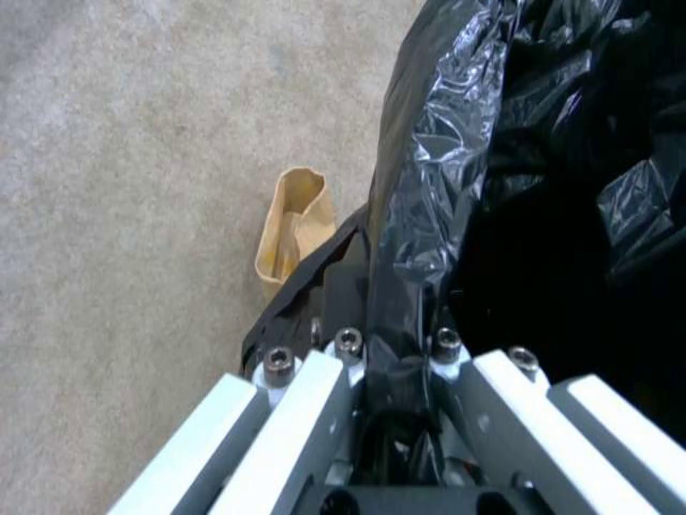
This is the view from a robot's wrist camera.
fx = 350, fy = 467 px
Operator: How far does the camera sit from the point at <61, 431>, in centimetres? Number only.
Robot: 36.7
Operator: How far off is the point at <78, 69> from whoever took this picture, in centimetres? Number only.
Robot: 53.7
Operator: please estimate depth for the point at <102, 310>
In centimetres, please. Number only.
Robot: 42.3
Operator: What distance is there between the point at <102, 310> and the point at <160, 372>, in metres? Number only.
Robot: 0.093
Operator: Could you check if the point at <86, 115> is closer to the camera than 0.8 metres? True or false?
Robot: True
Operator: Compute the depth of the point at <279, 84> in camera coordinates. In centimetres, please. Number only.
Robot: 66.0
